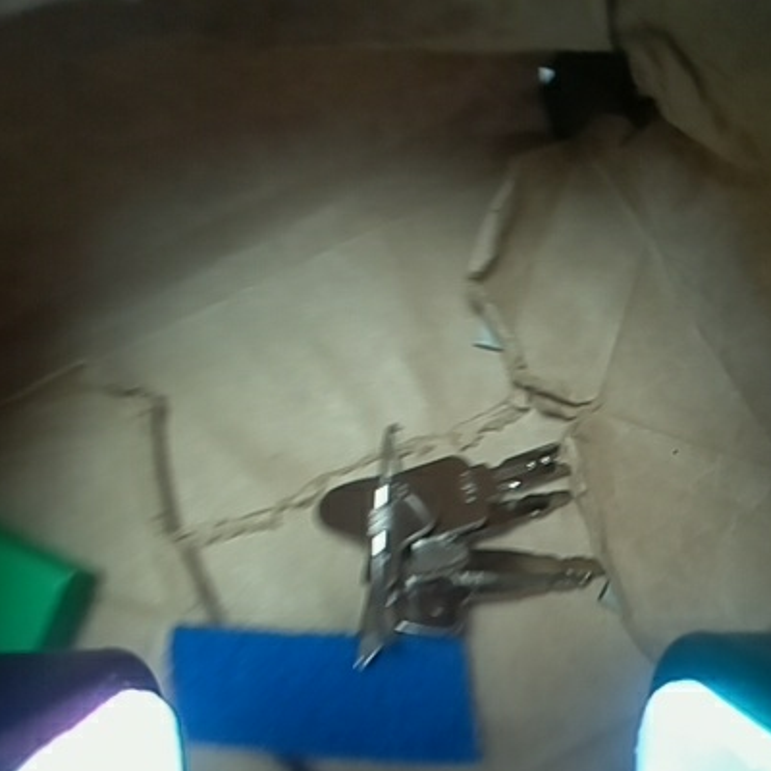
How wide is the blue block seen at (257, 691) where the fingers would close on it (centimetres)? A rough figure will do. 3 cm
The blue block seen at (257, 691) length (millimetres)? 68 mm
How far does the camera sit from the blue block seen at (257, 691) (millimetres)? 141 mm
